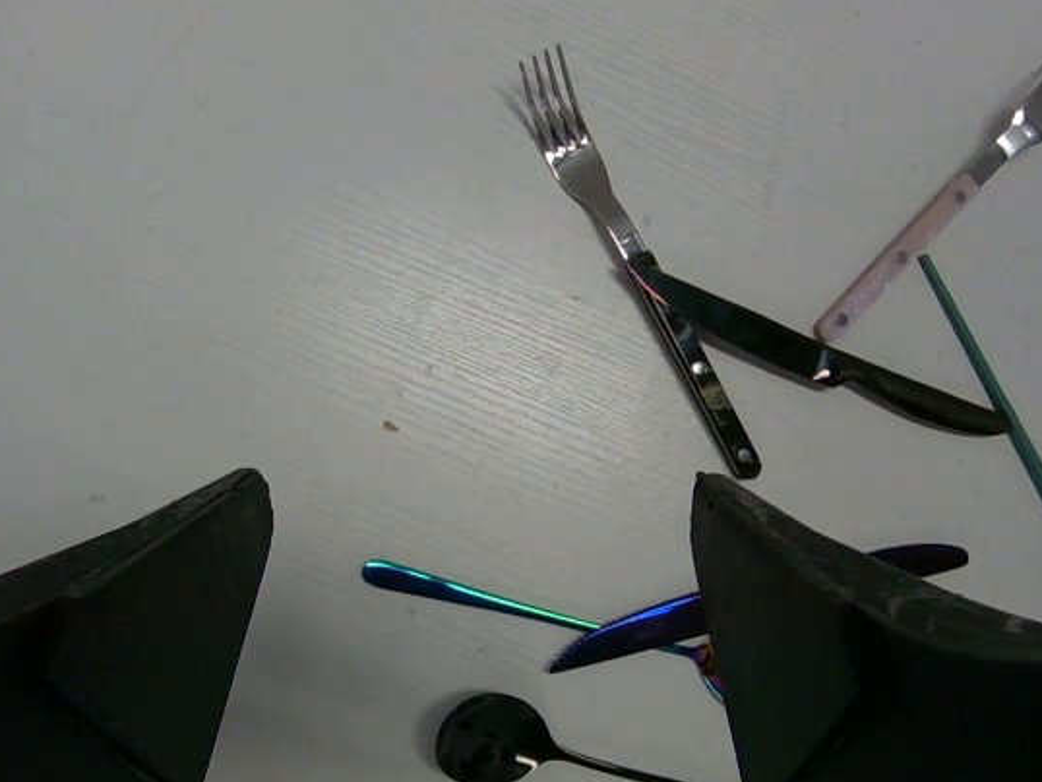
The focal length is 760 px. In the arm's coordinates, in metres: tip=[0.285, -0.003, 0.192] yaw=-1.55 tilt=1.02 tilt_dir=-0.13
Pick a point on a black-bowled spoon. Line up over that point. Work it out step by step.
Black-bowled spoon: at (494, 740)
Going straight down, the gripper lands at: (397, 492)
Offset right in the image ≈ 0.040 m
Offset up in the image ≈ -0.102 m
Image right, in the arm's axes = (cos(yaw), sin(yaw)) = (cos(-1.55), sin(-1.55)) = (0.021, -1.000)
Image up, in the arm's axes = (-sin(yaw), cos(yaw)) = (1.000, 0.021)
Move = offset right · image right + offset up · image up = 0.040 · (0.021, -1.000) + (-0.102) · (1.000, 0.021) = (-0.101, -0.042) m
Target = tip + move = (0.285, -0.003) + (-0.101, -0.042) = (0.184, -0.045) m
Distance to move = √((-0.101)² + (-0.042)²) = 0.109 m
Lined up before moving (within 0.02 m)? 0.109 ≥ 0.02, so no
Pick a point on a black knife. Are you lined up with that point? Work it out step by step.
Black knife: at (740, 328)
Going straight down, the gripper lands at: (397, 492)
Offset right in the image ≈ 0.156 m
Offset up in the image ≈ 0.076 m
Image right, in the arm's axes = (cos(yaw), sin(yaw)) = (cos(-1.55), sin(-1.55)) = (0.021, -1.000)
Image up, in the arm's axes = (-sin(yaw), cos(yaw)) = (1.000, 0.021)
Move = offset right · image right + offset up · image up = 0.156 · (0.021, -1.000) + 0.076 · (1.000, 0.021) = (0.079, -0.154) m
Target = tip + move = (0.285, -0.003) + (0.079, -0.154) = (0.364, -0.157) m
Distance to move = √(0.079² + (-0.154)²) = 0.173 m
Lined up (within 0.02 m)? 0.173 ≥ 0.02, so no
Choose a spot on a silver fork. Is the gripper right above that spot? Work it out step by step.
Silver fork: at (1037, 120)
Going straight down, the gripper lands at: (397, 492)
Offset right in the image ≈ 0.325 m
Offset up in the image ≈ 0.192 m
Image right, in the arm's axes = (cos(yaw), sin(yaw)) = (cos(-1.55), sin(-1.55)) = (0.021, -1.000)
Image up, in the arm's axes = (-sin(yaw), cos(yaw)) = (1.000, 0.021)
Move = offset right · image right + offset up · image up = 0.325 · (0.021, -1.000) + 0.192 · (1.000, 0.021) = (0.199, -0.321) m
Target = tip + move = (0.285, -0.003) + (0.199, -0.321) = (0.484, -0.324) m
Distance to move = √(0.199² + (-0.321)²) = 0.378 m
Lined up (within 0.02 m)? 0.378 ≥ 0.02, so no
